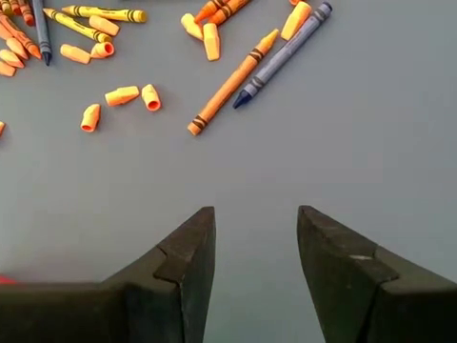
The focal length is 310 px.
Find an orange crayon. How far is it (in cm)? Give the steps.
Position in the image: (261, 50)
Opposite edges: (191, 132), (277, 29)
Apparent size = sqrt((277 - 191)**2 + (132 - 29)**2) = 134 px
Actual size ~ 9.3 cm
Distance from the camera = focal length * actual size / apparent size = 310 * 9.3 / 134 = 21.5 cm
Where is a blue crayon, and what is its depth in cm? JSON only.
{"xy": [320, 14], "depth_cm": 20.6}
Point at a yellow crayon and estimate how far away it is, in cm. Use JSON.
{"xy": [66, 20], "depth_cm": 27.7}
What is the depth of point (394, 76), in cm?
18.8
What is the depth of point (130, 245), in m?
0.216
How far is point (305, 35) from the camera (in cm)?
20.7
